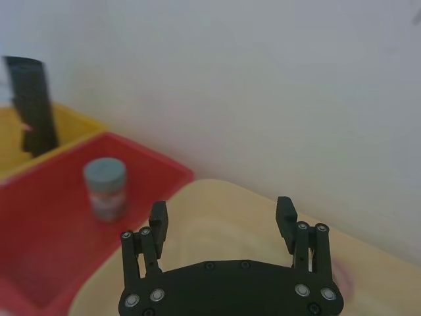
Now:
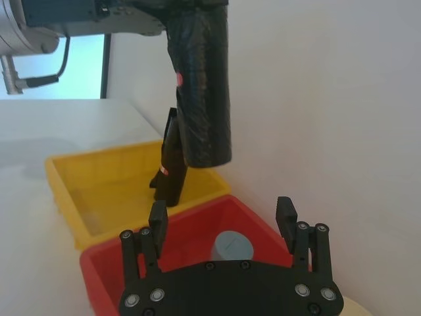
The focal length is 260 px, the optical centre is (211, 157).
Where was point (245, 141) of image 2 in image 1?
[109, 78]
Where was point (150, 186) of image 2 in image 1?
[24, 149]
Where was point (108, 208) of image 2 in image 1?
out of view
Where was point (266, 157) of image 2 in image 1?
[131, 87]
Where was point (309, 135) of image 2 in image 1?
[155, 51]
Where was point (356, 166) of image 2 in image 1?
[197, 66]
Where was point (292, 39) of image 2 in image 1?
out of view
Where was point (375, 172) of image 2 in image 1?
[211, 66]
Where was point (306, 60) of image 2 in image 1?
out of view
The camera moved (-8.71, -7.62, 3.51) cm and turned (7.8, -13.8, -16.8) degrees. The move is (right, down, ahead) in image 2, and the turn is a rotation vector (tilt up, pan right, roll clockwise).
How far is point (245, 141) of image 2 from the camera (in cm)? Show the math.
Match in image 1: (109, 78)
Lens distortion: small
Without the rotation = (109, 78) rotated by (-7.8, 13.8, 16.8) degrees = (197, 103)
Parallax in x = 197 - 245 = -48 px
Pixels from centre = 197 - 211 = -14 px
Depth = (focal length * move right - pixels from centre * move ahead) / parallax = (260 * (-8.71) - (-14) * 3.51) / (-48) = (-2264.6 - (-49.14)) / (-48) = -2215.46 / (-48) = 46.2 cm
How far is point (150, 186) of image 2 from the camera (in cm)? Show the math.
Match in image 1: (24, 149)
Lens distortion: small
Without the rotation = (24, 149) rotated by (-7.8, 13.8, 16.8) degrees = (110, 144)
Parallax in y = 144 - 186 = -42 px
Pixels from centre = 144 - 157 = -13 px
Depth = (focal length * move down - pixels from centre * move ahead) / parallax = (260 * (-7.62) - (-13) * 3.51) / (-42) = (-1981.2 - (-45.63)) / (-42) = -1935.57 / (-42) = 46.1 cm
